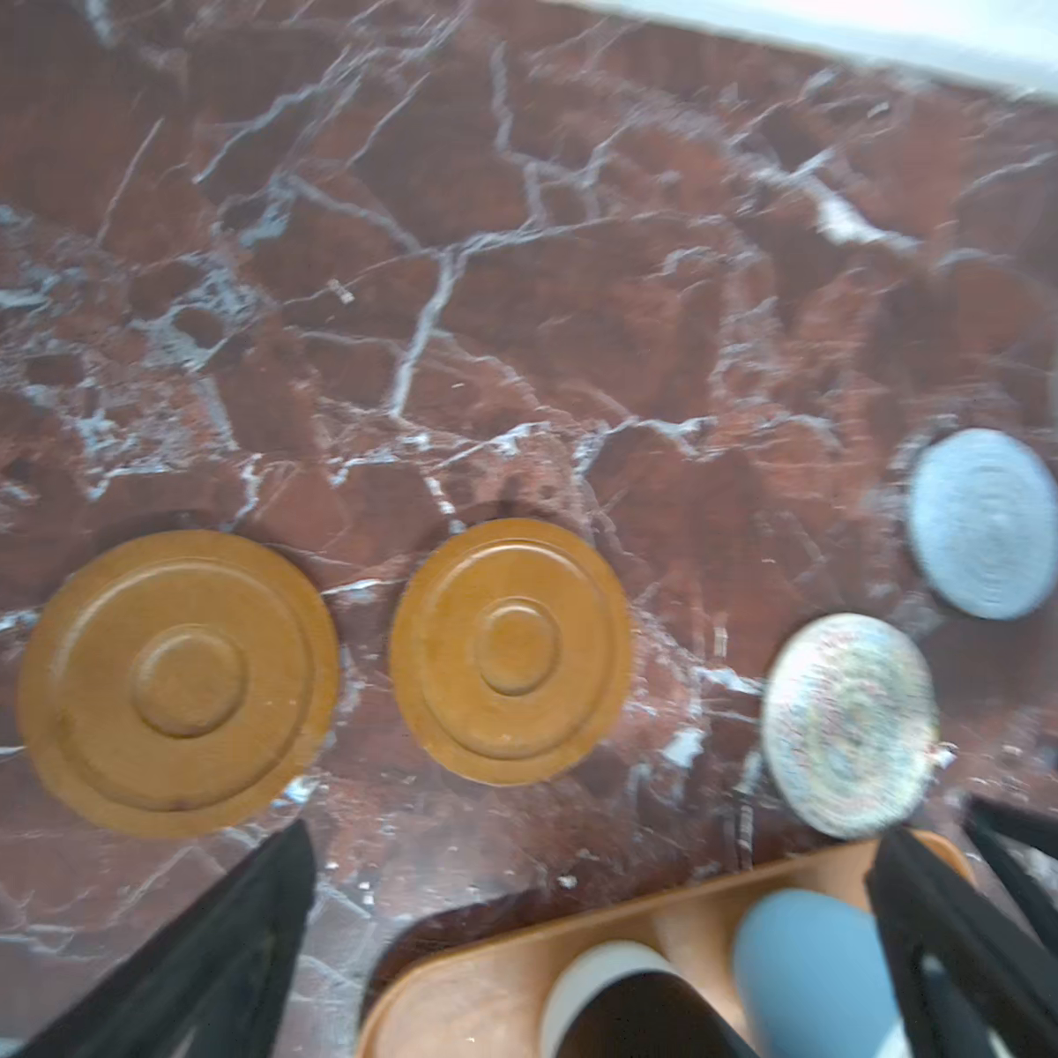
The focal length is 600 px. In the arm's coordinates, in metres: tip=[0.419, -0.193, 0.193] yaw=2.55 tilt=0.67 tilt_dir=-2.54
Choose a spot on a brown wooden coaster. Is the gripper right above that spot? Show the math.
Brown wooden coaster: pixel (177, 685)
Where the gripper would land: (471, 712)
Error right in the image ≈ -0.113 m
Error up in the image ≈ 0.013 m
Image right, in the arm's axes = (cos(yaw), sin(yaw)) = (cos(2.55), sin(2.55)) = (-0.830, 0.558)
Image up, in the arm's axes = (-sin(yaw), cos(yaw)) = (-0.558, -0.830)
Move = error right * image right + error up * image up = -0.113 * (-0.830, 0.558) + 0.013 * (-0.558, -0.830) = (0.087, -0.074) m
Target = tip + move = (0.419, -0.193) + (0.087, -0.074) = (0.506, -0.267) m
Distance to move = sqrt(0.087^2 + (-0.074)^2) = 0.114 m
Lined up (within 0.02 m)? 0.114 >= 0.02, so no
